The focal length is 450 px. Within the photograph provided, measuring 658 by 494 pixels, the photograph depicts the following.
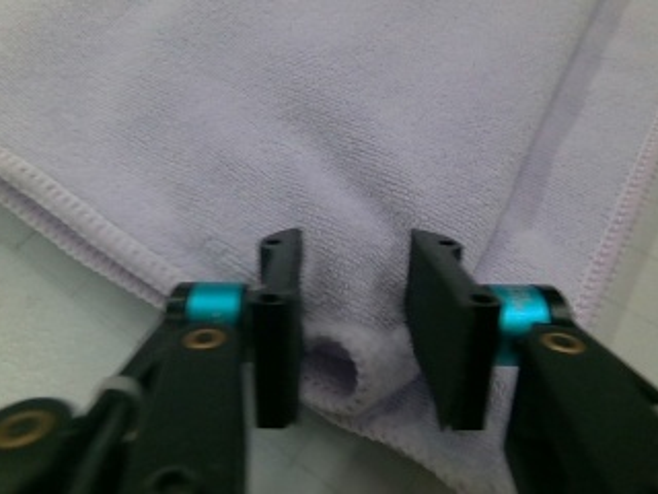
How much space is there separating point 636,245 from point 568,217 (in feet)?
0.105

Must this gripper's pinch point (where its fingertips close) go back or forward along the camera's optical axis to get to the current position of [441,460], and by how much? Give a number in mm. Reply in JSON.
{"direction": "back", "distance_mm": 29}

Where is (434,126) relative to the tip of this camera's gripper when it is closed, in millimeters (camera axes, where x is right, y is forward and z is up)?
(23, 8, 40)

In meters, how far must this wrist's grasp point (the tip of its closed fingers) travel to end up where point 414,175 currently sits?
0.029

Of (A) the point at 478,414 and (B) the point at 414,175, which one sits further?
(B) the point at 414,175

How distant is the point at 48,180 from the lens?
99mm

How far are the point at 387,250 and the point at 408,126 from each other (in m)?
0.039

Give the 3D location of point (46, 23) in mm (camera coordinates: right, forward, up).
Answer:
(-83, 126, 65)

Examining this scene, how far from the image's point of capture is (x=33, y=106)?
4.39 inches

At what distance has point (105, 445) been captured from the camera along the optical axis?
0.173ft

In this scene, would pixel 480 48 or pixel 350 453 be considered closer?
pixel 350 453

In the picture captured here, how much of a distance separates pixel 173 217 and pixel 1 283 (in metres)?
0.057

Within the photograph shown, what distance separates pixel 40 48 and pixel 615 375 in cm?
15.3

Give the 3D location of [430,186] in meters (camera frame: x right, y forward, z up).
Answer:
(0.024, 0.108, 0.015)

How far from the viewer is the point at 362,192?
10.6 centimetres

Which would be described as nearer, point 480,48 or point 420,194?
point 420,194

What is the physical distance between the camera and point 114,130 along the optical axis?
11.3 centimetres

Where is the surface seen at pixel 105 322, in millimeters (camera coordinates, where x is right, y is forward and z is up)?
(-57, 112, -19)

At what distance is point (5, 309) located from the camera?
0.113m

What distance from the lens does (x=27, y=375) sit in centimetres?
10.5

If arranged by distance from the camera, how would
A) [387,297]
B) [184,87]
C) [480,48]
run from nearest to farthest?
[387,297] → [184,87] → [480,48]

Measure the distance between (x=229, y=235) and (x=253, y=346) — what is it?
36 mm

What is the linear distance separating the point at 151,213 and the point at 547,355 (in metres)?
0.084

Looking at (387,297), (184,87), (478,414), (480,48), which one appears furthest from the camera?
(480,48)

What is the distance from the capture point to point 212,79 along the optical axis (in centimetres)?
12.5

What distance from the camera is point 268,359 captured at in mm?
72

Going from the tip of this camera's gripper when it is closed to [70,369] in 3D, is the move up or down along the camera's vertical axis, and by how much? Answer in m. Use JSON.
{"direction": "down", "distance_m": 0.022}
